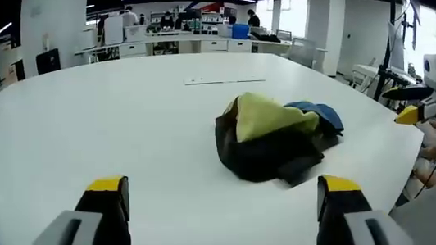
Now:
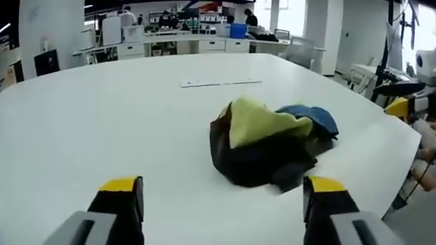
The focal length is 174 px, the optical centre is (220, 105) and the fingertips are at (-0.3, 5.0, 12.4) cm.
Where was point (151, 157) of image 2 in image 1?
[153, 154]
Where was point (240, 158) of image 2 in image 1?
[247, 153]
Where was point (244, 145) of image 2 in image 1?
[252, 139]
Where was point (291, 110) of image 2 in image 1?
[297, 105]
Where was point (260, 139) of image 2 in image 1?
[267, 133]
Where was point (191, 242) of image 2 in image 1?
[195, 237]
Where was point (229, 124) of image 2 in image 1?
[236, 119]
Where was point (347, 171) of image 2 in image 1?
[353, 169]
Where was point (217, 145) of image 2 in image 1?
[224, 140]
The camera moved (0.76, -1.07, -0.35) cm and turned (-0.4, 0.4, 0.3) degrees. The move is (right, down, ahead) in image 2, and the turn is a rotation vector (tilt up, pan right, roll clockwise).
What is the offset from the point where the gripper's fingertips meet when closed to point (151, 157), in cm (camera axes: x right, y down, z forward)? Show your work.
Same point in image 1: (153, 154)
Lens distortion: small
With the camera's turn undone = (153, 154) rotated by (0.4, -0.4, -0.3) degrees = (152, 153)
Disparity in y = 153 - 157 = -4 px, too small to triangulate
Depth by eye ~ 26.2 cm
Right of the camera ~ -11.5 cm
Down from the camera ~ 8.6 cm
Offset = (right, down, depth) - fingertips = (-11.5, 8.6, 26.2) - (-0.3, 5.0, 12.4) = (-11.2, 3.6, 13.8) cm
Would closing now pinch that exact spot? no
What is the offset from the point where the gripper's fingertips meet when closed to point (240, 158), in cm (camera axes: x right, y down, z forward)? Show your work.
Same point in image 1: (247, 153)
Lens distortion: small
With the camera's turn undone = (247, 153) rotated by (0.4, -0.4, -0.3) degrees = (246, 152)
Disparity in x = 246 - 240 = 6 px, too small to triangulate
Depth by eye ~ 22.2 cm
Right of the camera ~ 2.6 cm
Down from the camera ~ 7.0 cm
Offset = (right, down, depth) - fingertips = (2.6, 7.0, 22.2) - (-0.3, 5.0, 12.4) = (2.9, 2.0, 9.8) cm
Would closing now pinch that exact spot? no
